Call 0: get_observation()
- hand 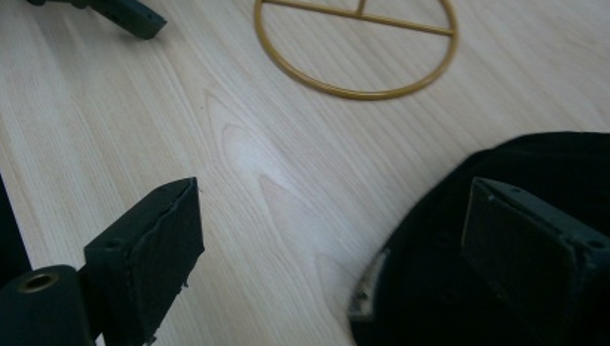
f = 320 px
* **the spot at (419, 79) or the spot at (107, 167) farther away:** The spot at (419, 79).
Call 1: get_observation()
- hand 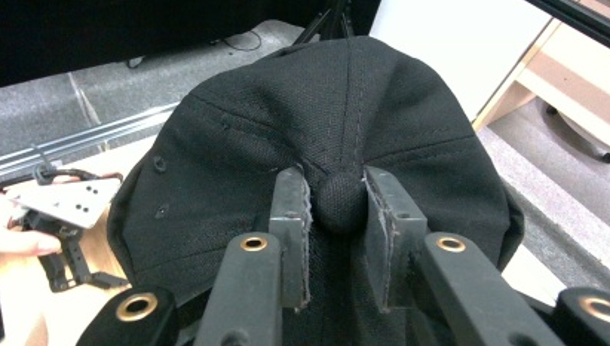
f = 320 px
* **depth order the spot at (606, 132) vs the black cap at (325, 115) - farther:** The spot at (606, 132).
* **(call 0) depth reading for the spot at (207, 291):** 0.167 m.
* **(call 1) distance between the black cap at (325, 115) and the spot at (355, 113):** 0.010 m.
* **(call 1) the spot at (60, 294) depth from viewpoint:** 0.372 m.
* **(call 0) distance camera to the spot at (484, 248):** 0.083 m.
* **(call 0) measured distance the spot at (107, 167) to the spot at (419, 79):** 0.213 m.
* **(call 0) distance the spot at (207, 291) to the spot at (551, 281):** 0.149 m.
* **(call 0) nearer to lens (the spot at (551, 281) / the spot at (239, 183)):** The spot at (551, 281).
